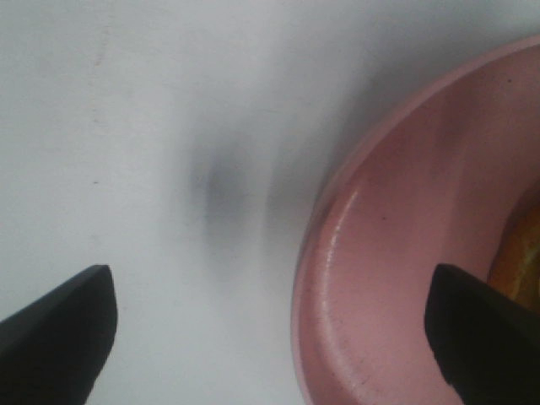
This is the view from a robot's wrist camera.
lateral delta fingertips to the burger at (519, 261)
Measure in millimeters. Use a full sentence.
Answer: Compared with the fingertips, the burger at (519, 261) sits off to the side by 106 millimeters to the right.
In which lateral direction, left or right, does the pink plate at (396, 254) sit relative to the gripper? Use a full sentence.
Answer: For alignment with the pink plate at (396, 254), the direction of travel is right.
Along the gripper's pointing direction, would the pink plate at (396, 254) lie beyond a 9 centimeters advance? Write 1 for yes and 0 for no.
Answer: 0
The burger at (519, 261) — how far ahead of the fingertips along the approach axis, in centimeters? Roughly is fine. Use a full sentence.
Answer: The forward distance from the fingertips along the gripper's pointing direction to the burger at (519, 261) is 5 centimeters.
